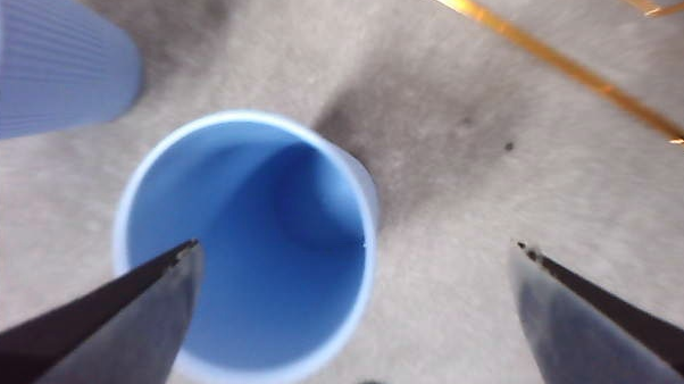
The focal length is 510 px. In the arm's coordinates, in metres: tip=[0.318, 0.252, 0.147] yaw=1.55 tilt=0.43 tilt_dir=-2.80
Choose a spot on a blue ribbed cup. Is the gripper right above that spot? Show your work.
Blue ribbed cup: at (66, 65)
Going straight down, the gripper lands at: (371, 246)
Gap right in the picture ≈ -0.136 m
Gap up in the picture ≈ 0.064 m
Picture right, in the arm's axes = (cos(yaw), sin(yaw)) = (cos(1.55), sin(1.55)) = (0.021, 1.000)
Picture up, in the arm's axes = (-sin(yaw), cos(yaw)) = (-1.000, 0.021)
Move = gap right × picture right + gap up × picture up = -0.136 × (0.021, 1.000) + 0.064 × (-1.000, 0.021) = (-0.067, -0.135) m
New position = tip + move = (0.318, 0.252) + (-0.067, -0.135) = (0.251, 0.117) m
Length of the move = √((-0.067)² + (-0.135)²) = 0.151 m
Lined up (within 0.02 m)? 0.151 ≥ 0.02, so no
